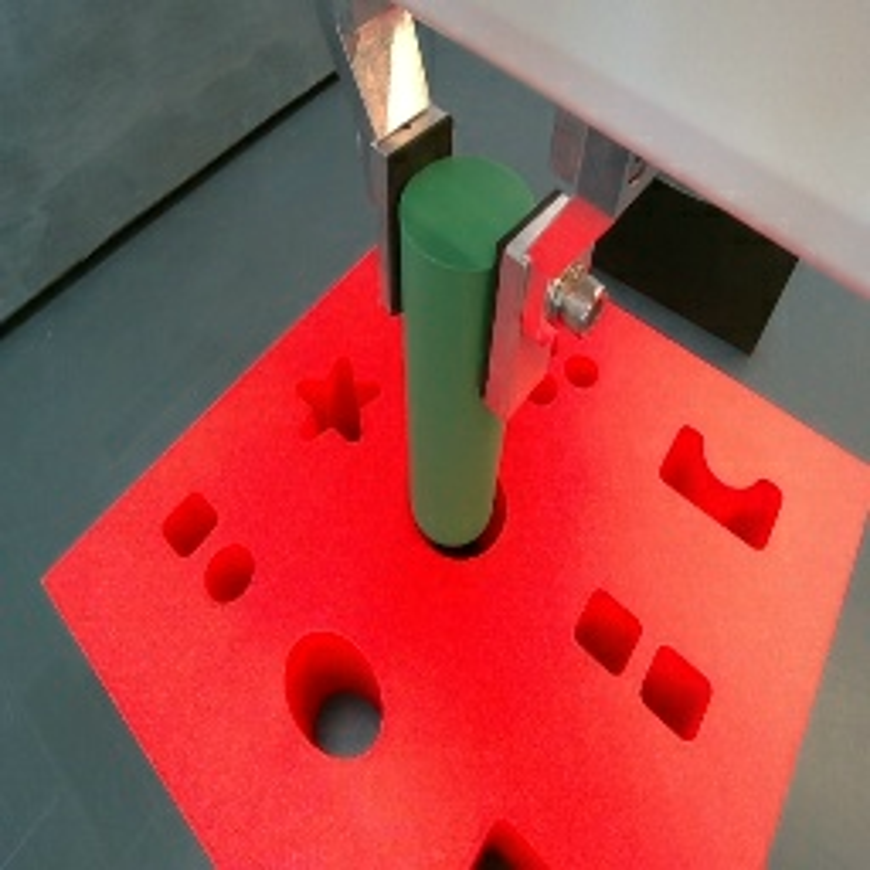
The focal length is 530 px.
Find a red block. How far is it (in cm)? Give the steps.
Location: (627, 671)
Edge pixels: (98, 524), (821, 666)
Apparent size = sqrt((821 - 98)**2 + (666 - 524)**2) = 737 px
Real size ~ 26.0 cm
Depth = focal length * real size / apparent size = 530 * 26.0 / 737 = 18.7 cm
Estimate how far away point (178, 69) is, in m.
0.38
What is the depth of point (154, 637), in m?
0.18
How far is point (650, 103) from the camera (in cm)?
6.8
